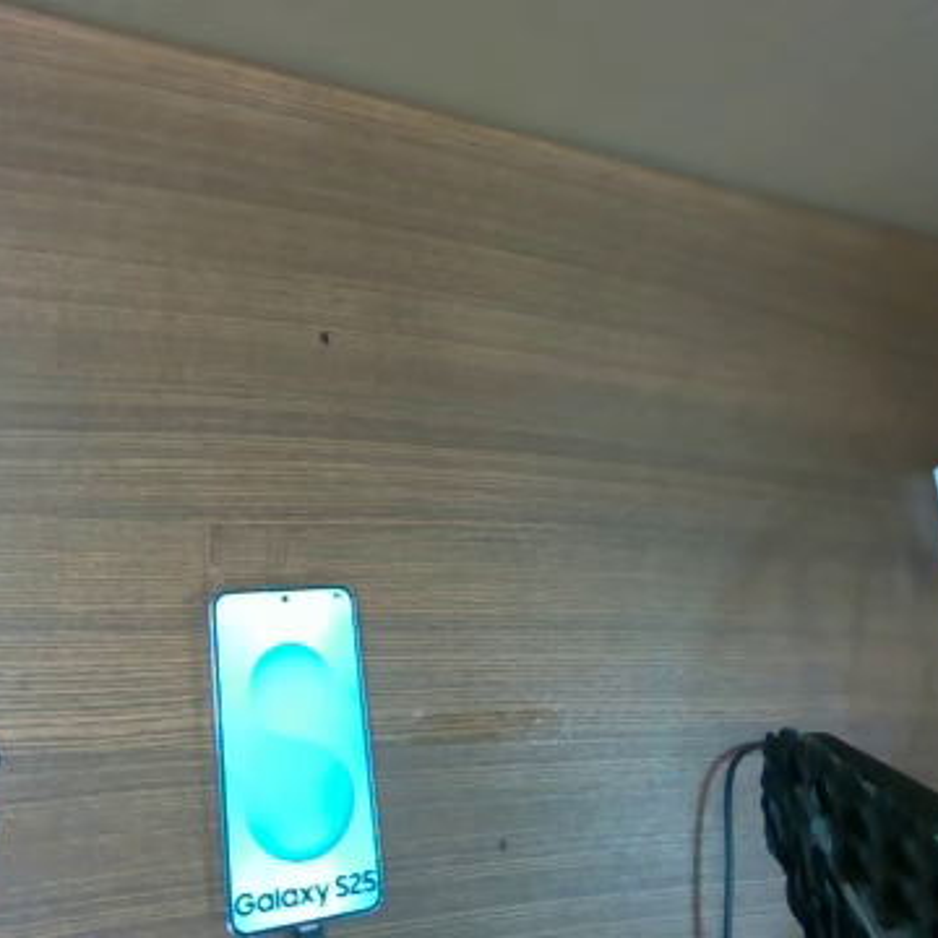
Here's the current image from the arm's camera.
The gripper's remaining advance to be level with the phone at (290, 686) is 23.3 centimeters.
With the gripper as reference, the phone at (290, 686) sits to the left.
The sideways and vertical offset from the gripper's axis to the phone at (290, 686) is 4.6 centimeters left and 18.6 centimeters down.
